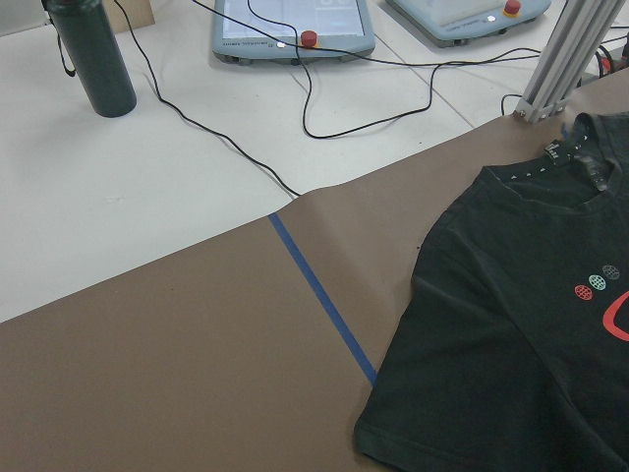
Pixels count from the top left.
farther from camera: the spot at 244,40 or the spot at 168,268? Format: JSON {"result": "spot at 244,40"}
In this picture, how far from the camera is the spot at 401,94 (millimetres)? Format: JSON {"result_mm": 805}
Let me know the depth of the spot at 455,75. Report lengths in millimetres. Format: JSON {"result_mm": 841}
